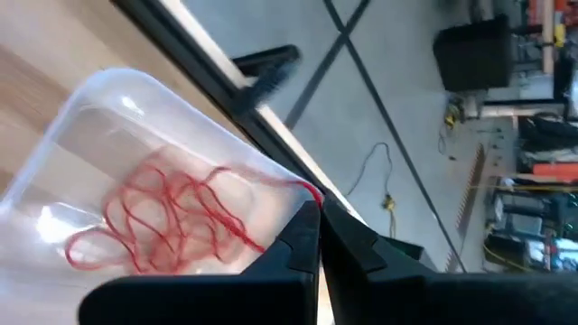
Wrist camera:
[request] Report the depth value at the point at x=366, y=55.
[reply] I'd say 1965 mm.
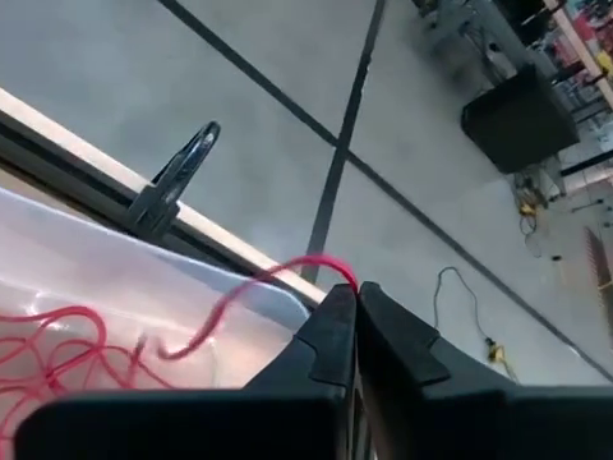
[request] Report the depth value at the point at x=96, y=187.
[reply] I'd say 240 mm.
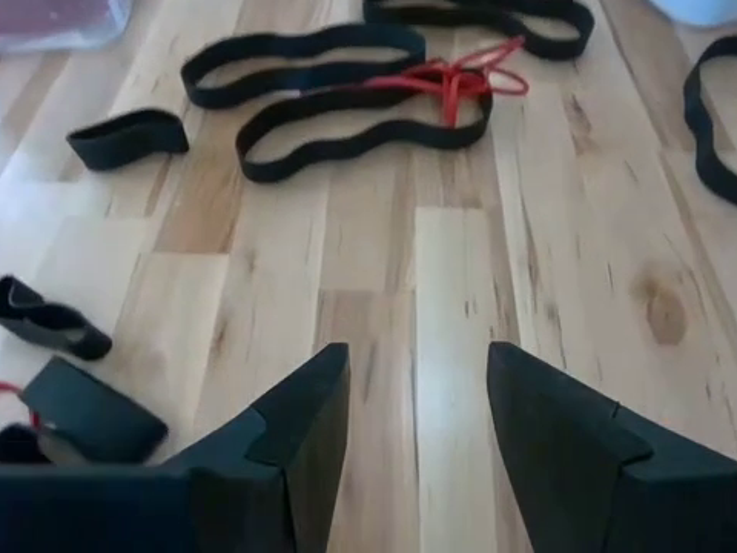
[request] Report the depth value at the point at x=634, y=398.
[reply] I'd say 194 mm.
